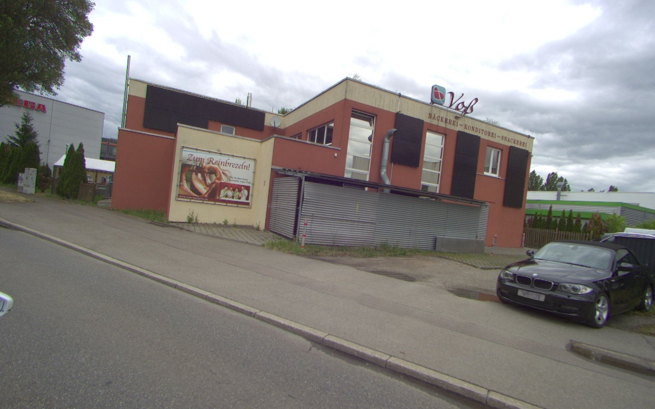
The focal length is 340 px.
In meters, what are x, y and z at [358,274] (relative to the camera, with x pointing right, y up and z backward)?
(0.70, -1.40, -8.06)

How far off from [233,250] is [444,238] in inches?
346

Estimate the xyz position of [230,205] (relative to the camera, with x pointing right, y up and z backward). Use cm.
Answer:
(-437, 34, -1500)

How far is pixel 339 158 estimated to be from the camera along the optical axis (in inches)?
592

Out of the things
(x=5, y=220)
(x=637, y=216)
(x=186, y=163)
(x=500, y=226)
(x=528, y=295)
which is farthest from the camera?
(x=637, y=216)

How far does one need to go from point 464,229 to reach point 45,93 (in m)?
29.1

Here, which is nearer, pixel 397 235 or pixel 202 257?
pixel 202 257

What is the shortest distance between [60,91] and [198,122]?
1321 cm

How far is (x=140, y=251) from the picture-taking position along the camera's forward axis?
8.10 metres

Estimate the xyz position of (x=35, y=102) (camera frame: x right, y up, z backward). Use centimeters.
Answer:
(-4455, 1629, -5113)

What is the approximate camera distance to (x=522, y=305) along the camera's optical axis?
270 inches

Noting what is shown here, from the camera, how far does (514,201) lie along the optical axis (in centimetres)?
2029

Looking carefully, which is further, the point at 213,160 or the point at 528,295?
the point at 213,160

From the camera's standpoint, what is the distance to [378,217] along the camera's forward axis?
12.6m

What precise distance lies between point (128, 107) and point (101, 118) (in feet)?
163

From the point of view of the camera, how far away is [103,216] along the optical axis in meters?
14.2

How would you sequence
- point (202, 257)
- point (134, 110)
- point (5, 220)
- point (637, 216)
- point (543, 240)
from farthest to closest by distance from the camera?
1. point (637, 216)
2. point (543, 240)
3. point (134, 110)
4. point (5, 220)
5. point (202, 257)

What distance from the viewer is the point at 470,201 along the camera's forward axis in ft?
51.6

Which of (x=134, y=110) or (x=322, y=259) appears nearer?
(x=322, y=259)

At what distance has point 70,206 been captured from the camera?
55.3ft

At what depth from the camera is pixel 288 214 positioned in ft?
39.1

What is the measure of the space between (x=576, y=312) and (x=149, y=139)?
18.4m

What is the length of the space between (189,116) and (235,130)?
279 cm
